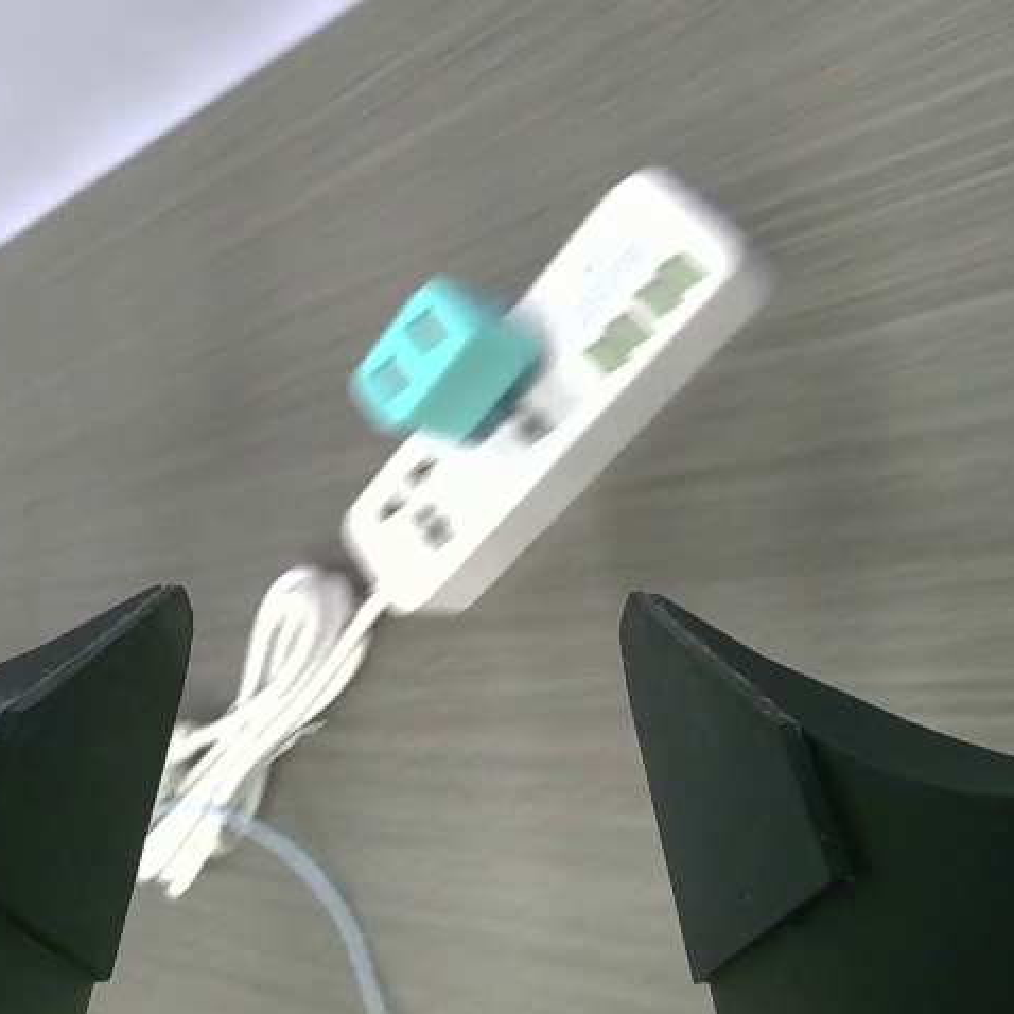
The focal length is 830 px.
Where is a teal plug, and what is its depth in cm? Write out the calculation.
Location: (452, 361)
Edge pixels: (399, 434), (493, 308)
Apparent size = sqrt((493 - 399)^2 + (434 - 308)^2) = 157 px
Physical size ≈ 4.4 cm
Depth = focal length * physical size / apparent size = 830 * 4.4 / 157 = 23.3 cm
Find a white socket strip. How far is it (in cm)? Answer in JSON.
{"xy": [448, 514], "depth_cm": 28.0}
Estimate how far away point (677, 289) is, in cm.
23.6
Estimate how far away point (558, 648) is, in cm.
28.4
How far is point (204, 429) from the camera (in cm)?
41.2
